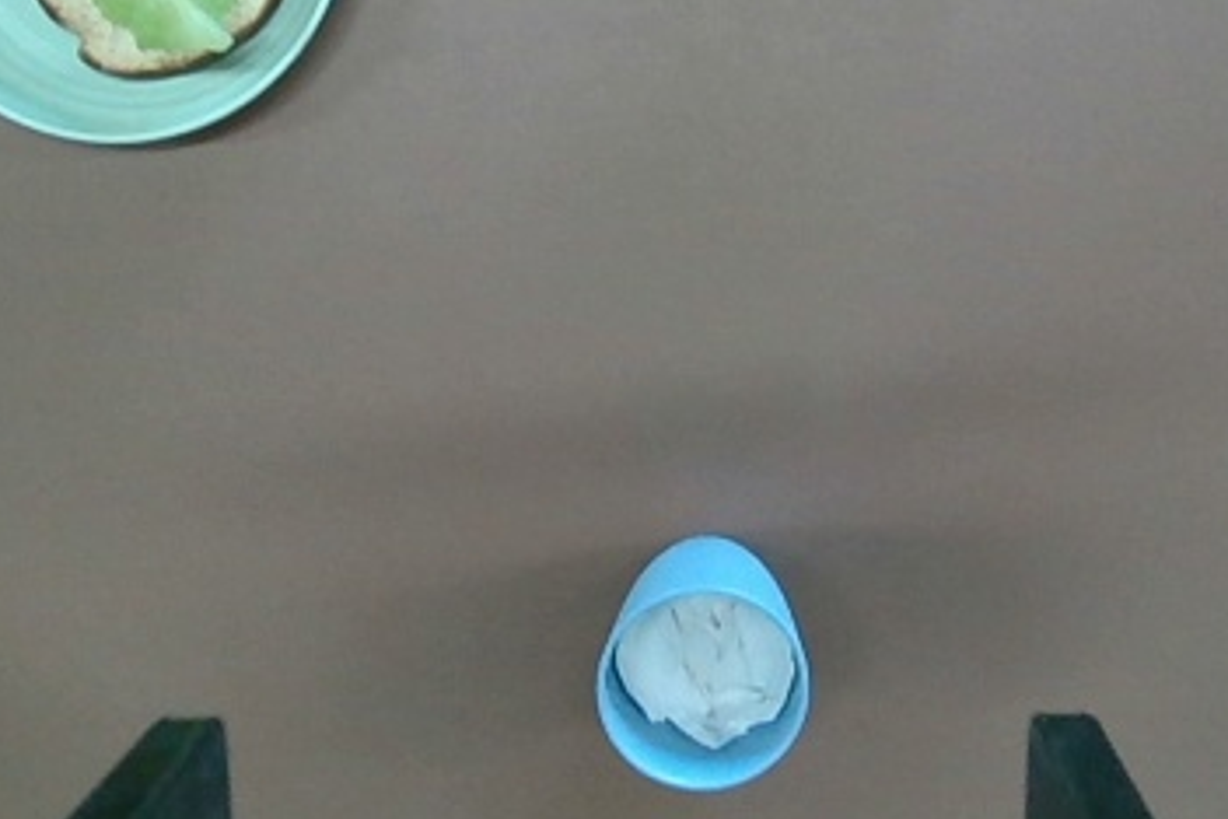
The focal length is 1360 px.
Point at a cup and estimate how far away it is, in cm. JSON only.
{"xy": [701, 565], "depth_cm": 53.9}
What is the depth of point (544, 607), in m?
0.603
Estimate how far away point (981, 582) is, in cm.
60.1
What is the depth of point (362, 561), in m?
0.602
